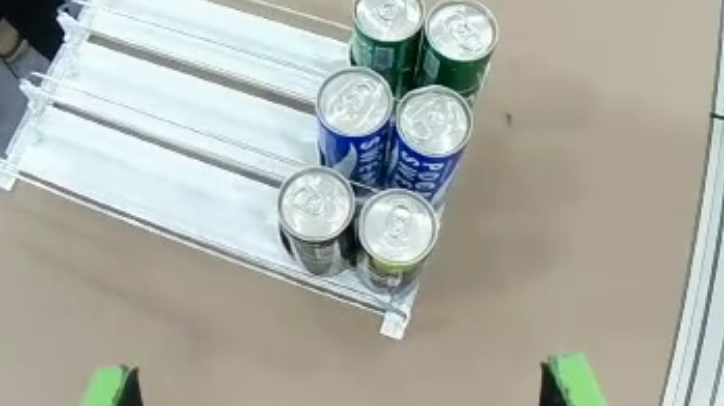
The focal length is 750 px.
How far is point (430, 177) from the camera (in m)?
0.52
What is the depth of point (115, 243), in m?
0.60
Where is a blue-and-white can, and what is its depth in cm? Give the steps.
Location: (355, 104)
Endpoints: (320, 126), (390, 133)
Size in the image = √((390 - 320)² + (133 - 126)²) = 70 px
Real size ≈ 4.8 cm
Depth = focal length × real size / size in the image = 750 × 4.8 / 70 = 51.4 cm
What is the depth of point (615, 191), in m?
0.62
